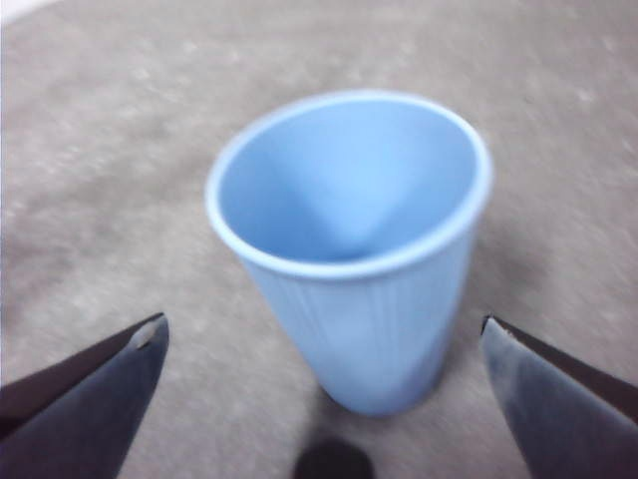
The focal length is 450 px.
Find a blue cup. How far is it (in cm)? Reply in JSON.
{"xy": [346, 199], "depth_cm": 18.1}
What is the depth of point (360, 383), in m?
0.156
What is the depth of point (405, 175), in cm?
16.6
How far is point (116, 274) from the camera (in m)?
0.268
